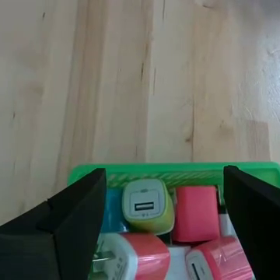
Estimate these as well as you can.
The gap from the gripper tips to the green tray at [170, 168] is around 5.5 centimeters.
